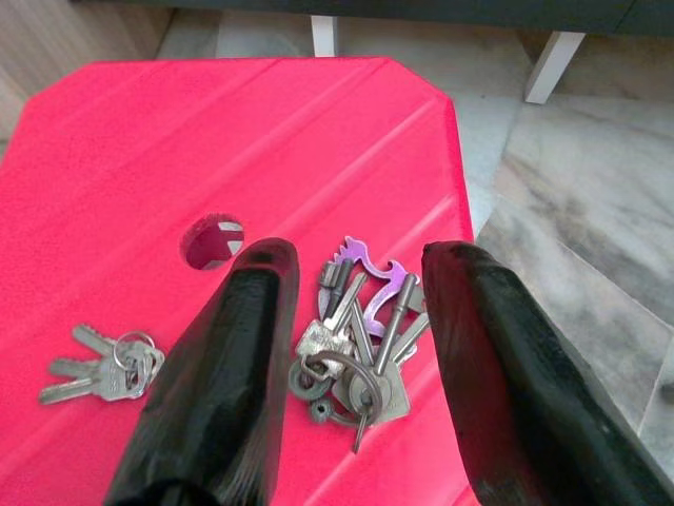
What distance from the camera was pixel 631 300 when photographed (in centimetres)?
62.9

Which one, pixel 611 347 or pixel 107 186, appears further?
pixel 611 347

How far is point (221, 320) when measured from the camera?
0.205ft

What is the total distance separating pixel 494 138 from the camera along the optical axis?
764mm

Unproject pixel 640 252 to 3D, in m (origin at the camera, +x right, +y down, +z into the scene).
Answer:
(0.483, 0.006, 0.662)

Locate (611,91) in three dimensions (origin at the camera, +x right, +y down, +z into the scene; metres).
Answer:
(0.533, -0.304, 0.809)

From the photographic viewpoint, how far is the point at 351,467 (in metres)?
0.162

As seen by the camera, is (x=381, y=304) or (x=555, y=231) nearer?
(x=381, y=304)

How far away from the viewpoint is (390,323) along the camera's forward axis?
177 mm

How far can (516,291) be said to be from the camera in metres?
0.068

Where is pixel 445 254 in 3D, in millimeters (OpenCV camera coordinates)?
(23, 1, 88)

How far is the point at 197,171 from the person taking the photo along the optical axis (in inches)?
8.90

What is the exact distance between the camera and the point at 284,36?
885mm

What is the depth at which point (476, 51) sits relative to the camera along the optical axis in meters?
0.853

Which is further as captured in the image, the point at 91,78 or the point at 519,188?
the point at 519,188

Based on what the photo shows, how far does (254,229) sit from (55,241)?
0.328 feet

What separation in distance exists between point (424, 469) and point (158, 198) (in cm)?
17.8

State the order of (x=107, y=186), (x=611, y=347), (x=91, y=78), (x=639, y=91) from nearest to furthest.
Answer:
(x=107, y=186)
(x=91, y=78)
(x=611, y=347)
(x=639, y=91)

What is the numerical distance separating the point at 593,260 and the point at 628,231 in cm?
8.6

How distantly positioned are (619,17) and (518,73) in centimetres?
28.9

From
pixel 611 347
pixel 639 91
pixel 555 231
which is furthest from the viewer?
pixel 639 91

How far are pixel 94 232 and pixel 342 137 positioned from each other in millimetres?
138

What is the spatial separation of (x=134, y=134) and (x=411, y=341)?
7.45 inches
